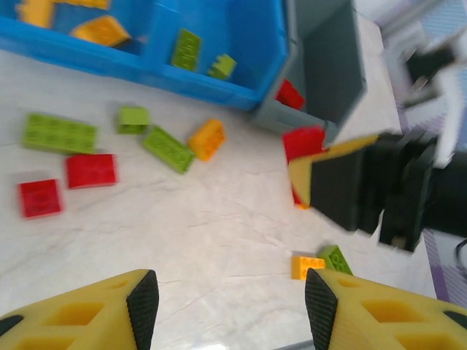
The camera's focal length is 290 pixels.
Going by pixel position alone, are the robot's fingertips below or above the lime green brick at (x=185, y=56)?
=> Below.
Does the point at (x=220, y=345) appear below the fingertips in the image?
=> Yes.
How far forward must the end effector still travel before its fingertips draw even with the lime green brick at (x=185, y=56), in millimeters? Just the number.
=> 344
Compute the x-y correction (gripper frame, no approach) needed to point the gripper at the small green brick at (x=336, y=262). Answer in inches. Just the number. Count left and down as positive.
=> [-6.5, 9.4]
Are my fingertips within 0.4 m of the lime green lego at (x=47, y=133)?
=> Yes.
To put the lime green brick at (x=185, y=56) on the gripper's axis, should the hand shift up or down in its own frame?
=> up
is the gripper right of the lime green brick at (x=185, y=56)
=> Yes.
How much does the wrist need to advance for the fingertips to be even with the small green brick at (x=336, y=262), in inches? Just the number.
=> 10.4
